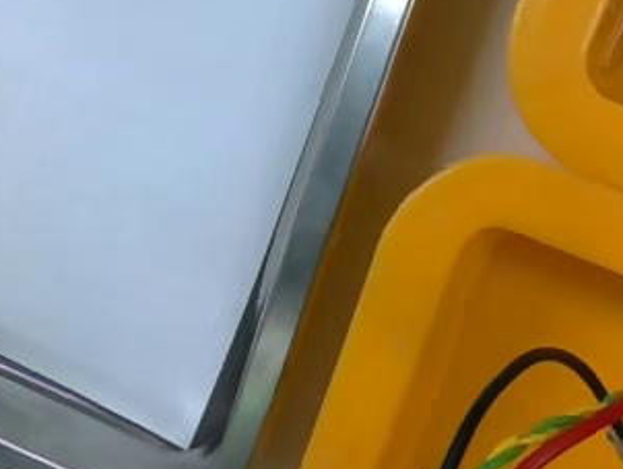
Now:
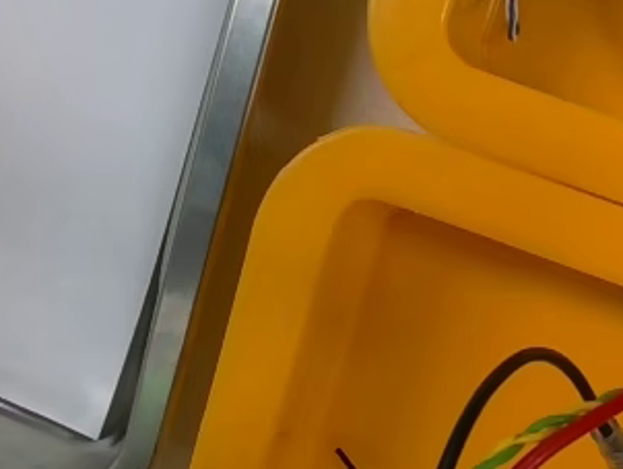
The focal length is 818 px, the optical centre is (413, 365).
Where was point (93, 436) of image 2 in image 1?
[184, 447]
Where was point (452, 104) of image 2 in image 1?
[588, 136]
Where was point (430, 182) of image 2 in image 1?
[559, 214]
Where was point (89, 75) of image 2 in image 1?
[205, 90]
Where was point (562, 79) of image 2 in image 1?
out of view
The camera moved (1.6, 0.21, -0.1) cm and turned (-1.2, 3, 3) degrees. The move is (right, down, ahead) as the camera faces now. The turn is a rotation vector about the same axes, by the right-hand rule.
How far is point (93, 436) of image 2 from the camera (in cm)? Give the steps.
Same point in image 1: (184, 447)
Lens distortion: small
With the camera's turn undone = (184, 447) rotated by (1.2, -3, -3) degrees = (142, 444)
Parallax in x = 142 - 93 = 49 px
Pixels from centre = 142 - 413 = -271 px
Depth = (focal length * move right - pixels from centre * move ahead) / parallax = (818 * 1.6 - (-271) * (-0.1)) / 49 = (1308.8 - 27.1) / 49 = 1281.7 / 49 = 26.2 cm
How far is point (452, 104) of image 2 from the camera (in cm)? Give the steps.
Same point in image 1: (588, 136)
Lens distortion: small
With the camera's turn undone = (588, 136) rotated by (1.2, -3, -3) degrees = (532, 112)
Parallax in x = 532 - 452 = 80 px
Pixels from centre = 532 - 413 = 119 px
Depth = (focal length * move right - pixels from centre * move ahead) / parallax = (818 * 1.6 - 119 * (-0.1)) / 80 = (1308.8 - (-11.9)) / 80 = 1320.7 / 80 = 16.5 cm
